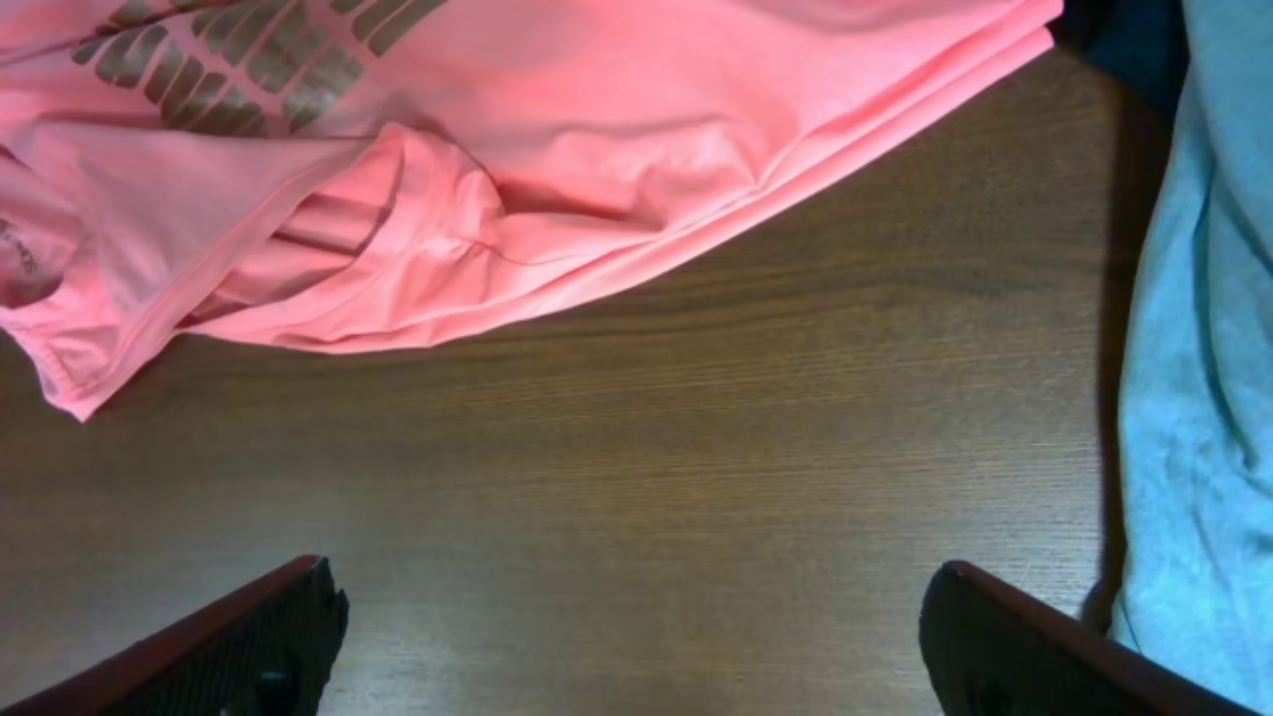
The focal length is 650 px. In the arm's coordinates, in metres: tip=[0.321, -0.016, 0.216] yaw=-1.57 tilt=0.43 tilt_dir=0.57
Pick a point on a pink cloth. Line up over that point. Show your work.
Pink cloth: pixel (315, 176)
Where the gripper would land: (743, 395)
Gap right in the picture ≈ -0.197 m
Gap up in the picture ≈ 0.103 m
Picture right, in the arm's axes = (cos(yaw), sin(yaw)) = (cos(-1.57), sin(-1.57)) = (0.001, -1.000)
Picture up, in the arm's axes = (-sin(yaw), cos(yaw)) = (1.000, 0.001)
Move = gap right * picture right + gap up * picture up = -0.197 * (0.001, -1.000) + 0.103 * (1.000, 0.001) = (0.103, 0.197) m
Goal = tip + move = (0.321, -0.016) + (0.103, 0.197) = (0.424, 0.181) m
Distance to move = sqrt(0.103^2 + 0.197^2) = 0.222 m
Lined up to begin with (within 0.02 m)? 0.222 >= 0.02, so no
